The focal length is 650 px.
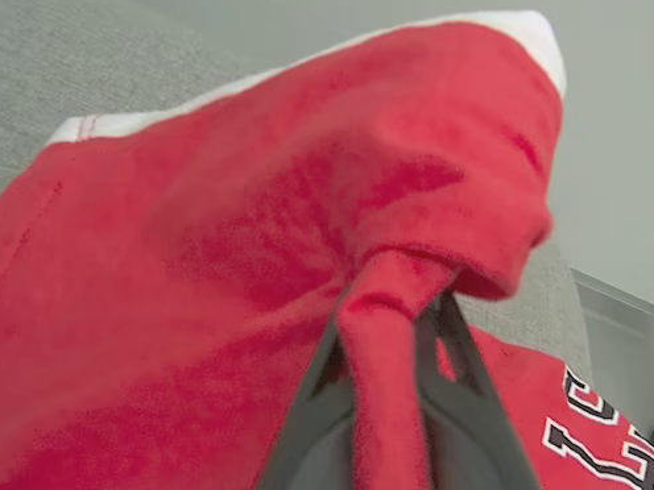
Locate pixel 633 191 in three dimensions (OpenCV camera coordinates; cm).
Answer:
(33.8, -5.8, 69.6)

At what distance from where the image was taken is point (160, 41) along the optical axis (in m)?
0.334

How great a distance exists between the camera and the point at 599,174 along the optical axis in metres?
0.685

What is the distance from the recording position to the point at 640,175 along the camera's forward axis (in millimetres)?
677

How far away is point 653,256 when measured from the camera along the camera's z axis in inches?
30.02

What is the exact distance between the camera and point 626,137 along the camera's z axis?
2.111ft

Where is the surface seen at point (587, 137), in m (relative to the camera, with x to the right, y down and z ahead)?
(0.267, -0.110, 0.651)

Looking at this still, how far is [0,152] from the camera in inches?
9.92

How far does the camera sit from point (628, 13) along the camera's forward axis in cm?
54.3

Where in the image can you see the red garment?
(120, 369)

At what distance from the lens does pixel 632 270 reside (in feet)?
2.598
